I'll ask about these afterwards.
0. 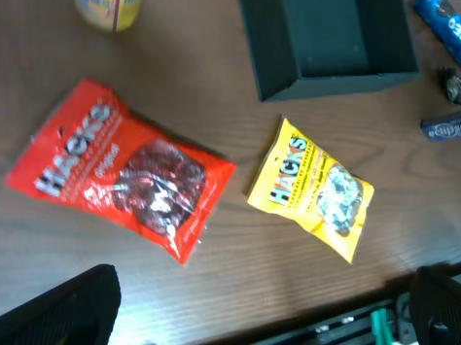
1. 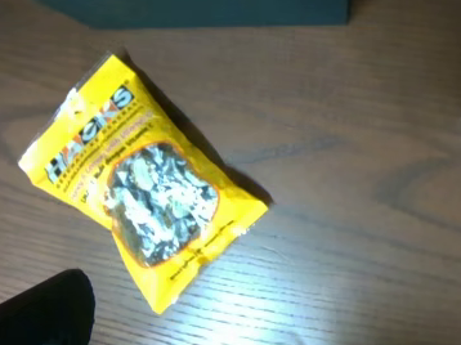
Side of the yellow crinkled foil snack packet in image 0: right.
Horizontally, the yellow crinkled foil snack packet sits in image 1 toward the left.
